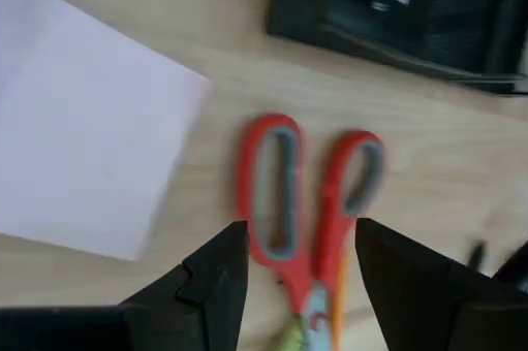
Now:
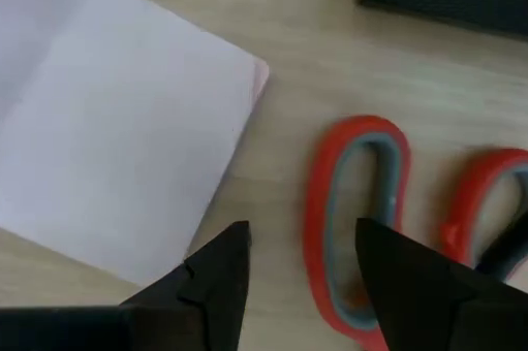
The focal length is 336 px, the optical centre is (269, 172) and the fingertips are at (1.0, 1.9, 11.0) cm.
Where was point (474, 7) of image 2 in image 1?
[338, 39]
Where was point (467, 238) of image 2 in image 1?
[338, 191]
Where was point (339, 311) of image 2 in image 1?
[264, 250]
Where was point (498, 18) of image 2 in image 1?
[351, 46]
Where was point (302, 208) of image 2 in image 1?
[233, 183]
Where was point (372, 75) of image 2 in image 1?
[276, 84]
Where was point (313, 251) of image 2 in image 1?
[244, 214]
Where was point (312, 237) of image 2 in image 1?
[243, 205]
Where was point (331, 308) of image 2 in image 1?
[257, 249]
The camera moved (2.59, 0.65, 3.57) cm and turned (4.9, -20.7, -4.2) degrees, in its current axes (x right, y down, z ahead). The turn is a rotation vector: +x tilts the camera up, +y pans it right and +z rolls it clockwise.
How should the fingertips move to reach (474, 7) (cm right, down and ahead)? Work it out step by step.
Same point in image 1: (338, 39)
Lens distortion: small
With the camera's turn undone = (338, 39) rotated by (-4.9, 20.7, 4.2) degrees = (487, 64)
Shift in y = 64 - 7 = 57 px
Pixels from centre = 64 - 172 = -108 px
Depth = (focal length * move down - pixels from centre * move ahead) / shift = (336 * 0.65 - (-108) * 3.57) / 57 = (218.4 - (-385.56)) / 57 = 603.96 / 57 = 10.6 cm
Right of the camera: about 6.6 cm
Down from the camera: about -5.3 cm
From the fingertips = (right, down, depth) - fingertips = (6.6, -5.3, 10.6) - (1.0, 1.9, 11.0) = (5.6, -7.2, -0.4) cm
Between the fingers? no
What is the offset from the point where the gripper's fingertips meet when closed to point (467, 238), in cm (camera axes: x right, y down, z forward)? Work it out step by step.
Same point in image 1: (338, 191)
Lens distortion: small, but the point shifts too little to triangulate reliably
Estimated depth: about 11.6 cm
Right of the camera = (x - centre x) * depth / focal length = (467 - 269) * 11.6 / 336 = 6.8 cm
Down from the camera = (y - centre y) * depth / focal length = (238 - 172) * 11.6 / 336 = 2.3 cm
From the fingertips = (right, down, depth) - fingertips = (6.8, 2.3, 11.6) - (1.0, 1.9, 11.0) = (5.8, 0.4, 0.6) cm
Between the fingers? no
